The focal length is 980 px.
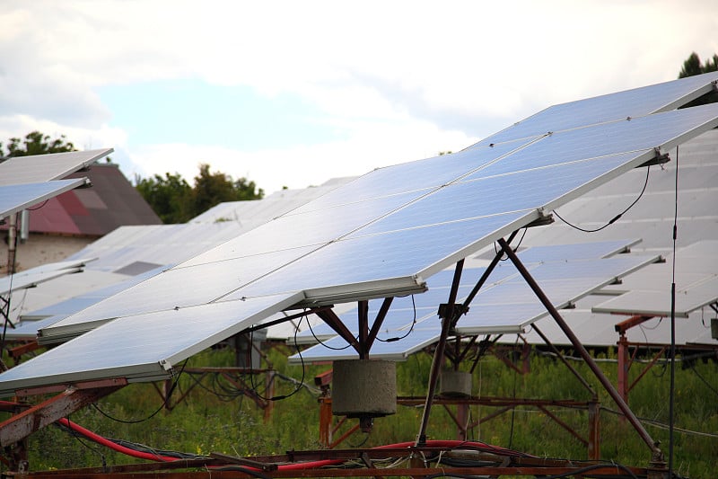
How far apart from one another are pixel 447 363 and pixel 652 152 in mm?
19452

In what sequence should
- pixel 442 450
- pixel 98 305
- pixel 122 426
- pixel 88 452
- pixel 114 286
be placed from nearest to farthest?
pixel 442 450 < pixel 98 305 < pixel 88 452 < pixel 122 426 < pixel 114 286

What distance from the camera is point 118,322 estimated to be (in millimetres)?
8406

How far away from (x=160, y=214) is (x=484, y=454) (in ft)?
233

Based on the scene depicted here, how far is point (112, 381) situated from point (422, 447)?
2747 millimetres

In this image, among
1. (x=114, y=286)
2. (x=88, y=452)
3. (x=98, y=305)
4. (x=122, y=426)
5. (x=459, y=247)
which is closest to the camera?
(x=459, y=247)

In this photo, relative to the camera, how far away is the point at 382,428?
19.2 meters

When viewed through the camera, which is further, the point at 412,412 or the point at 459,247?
the point at 412,412

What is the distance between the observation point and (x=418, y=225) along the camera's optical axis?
7.97 meters

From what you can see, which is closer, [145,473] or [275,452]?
[145,473]

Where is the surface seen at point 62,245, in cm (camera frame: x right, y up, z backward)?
(-1605, -34, -5288)

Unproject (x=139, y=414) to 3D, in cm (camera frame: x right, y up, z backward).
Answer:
(-486, -387, -2164)

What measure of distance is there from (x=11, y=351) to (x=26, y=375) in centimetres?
1012

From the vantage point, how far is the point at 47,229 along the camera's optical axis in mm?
51594

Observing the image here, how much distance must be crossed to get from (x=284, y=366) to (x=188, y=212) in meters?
45.7

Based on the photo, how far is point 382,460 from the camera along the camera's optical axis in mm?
8875

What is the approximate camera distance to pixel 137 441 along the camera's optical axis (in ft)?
57.0

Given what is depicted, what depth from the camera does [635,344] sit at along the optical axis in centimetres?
1825

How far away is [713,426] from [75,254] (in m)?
32.8

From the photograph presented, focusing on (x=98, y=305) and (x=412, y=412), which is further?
(x=412, y=412)

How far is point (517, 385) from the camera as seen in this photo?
21953mm

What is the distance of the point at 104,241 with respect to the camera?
46.5 m

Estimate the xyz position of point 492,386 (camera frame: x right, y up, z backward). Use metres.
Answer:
(3.04, -3.36, -22.33)
